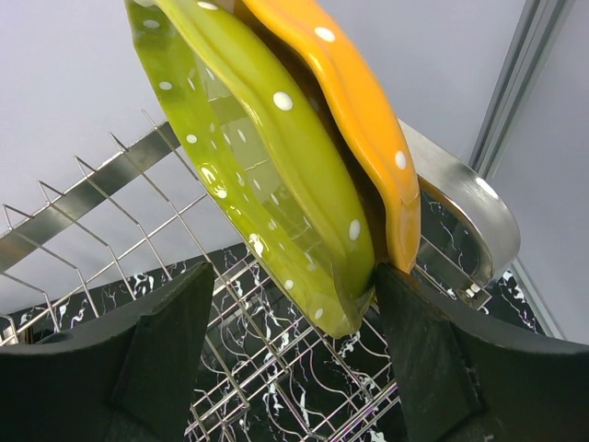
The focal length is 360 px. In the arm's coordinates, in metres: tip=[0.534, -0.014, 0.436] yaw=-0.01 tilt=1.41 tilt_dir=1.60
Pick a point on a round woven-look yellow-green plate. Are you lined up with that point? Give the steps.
Round woven-look yellow-green plate: pixel (277, 165)
Where the gripper would land, going straight down: (357, 386)
Offset right in the picture ≈ 0.007 m (measured in the arm's xy plane; from this camera angle, the point appears left of the landing spot)
Offset up in the picture ≈ 0.009 m
Picture right, in the arm's axes = (cos(yaw), sin(yaw)) = (cos(-0.01), sin(-0.01)) = (1.000, -0.010)
Picture up, in the arm's axes = (-sin(yaw), cos(yaw)) = (0.010, 1.000)
Move = offset right × picture right + offset up × picture up = 0.007 × (1.000, -0.010) + 0.009 × (0.010, 1.000) = (0.007, 0.009) m
Goal = tip + move = (0.534, -0.014) + (0.007, 0.009) = (0.541, -0.005) m
Length of the move = √(0.007² + 0.009²) = 0.011 m
Lined up (within 0.02 m)? 0.011 < 0.02, so yes
